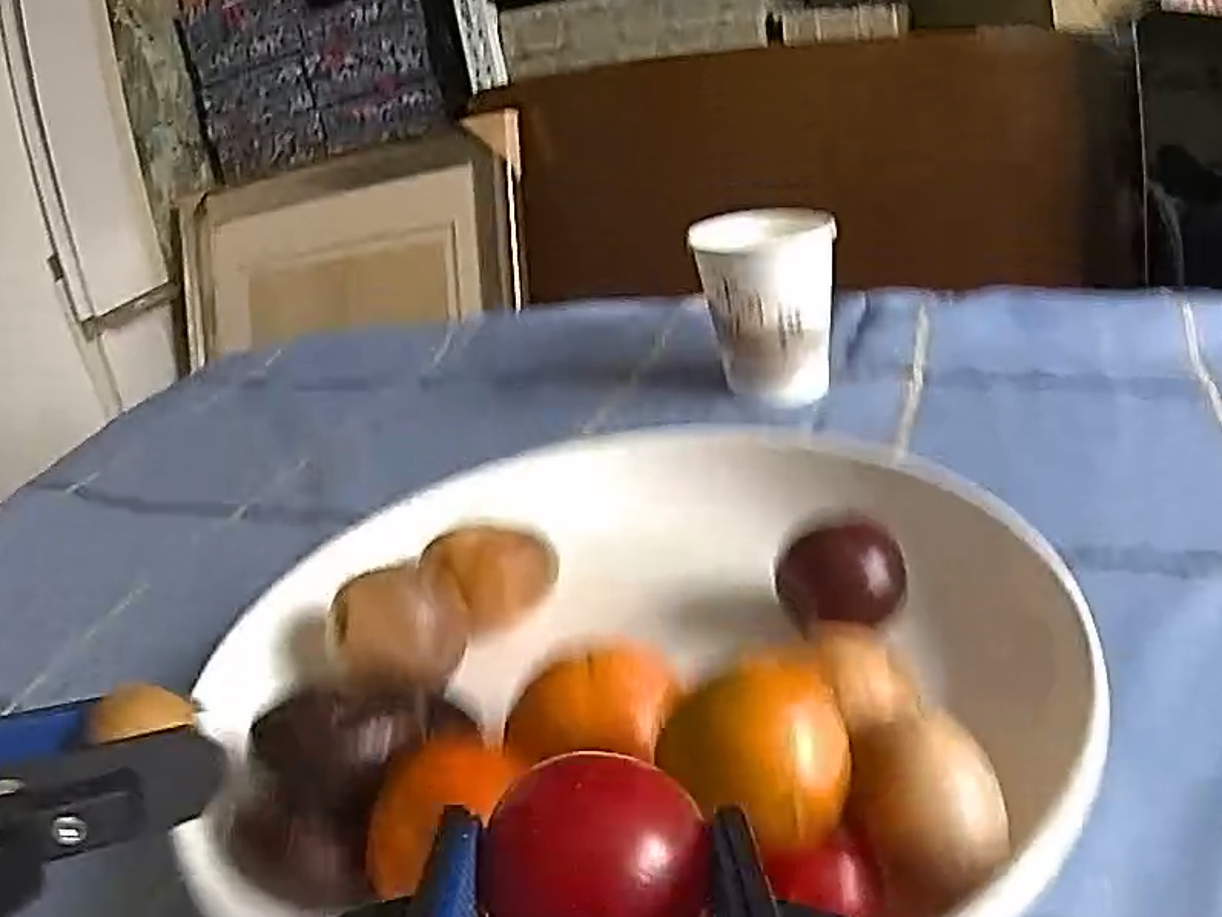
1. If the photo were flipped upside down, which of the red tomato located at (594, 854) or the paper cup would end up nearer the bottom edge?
the paper cup
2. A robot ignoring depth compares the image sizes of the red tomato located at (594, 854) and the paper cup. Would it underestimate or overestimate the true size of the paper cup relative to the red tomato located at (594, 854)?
underestimate
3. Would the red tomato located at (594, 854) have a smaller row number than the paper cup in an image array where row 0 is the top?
no
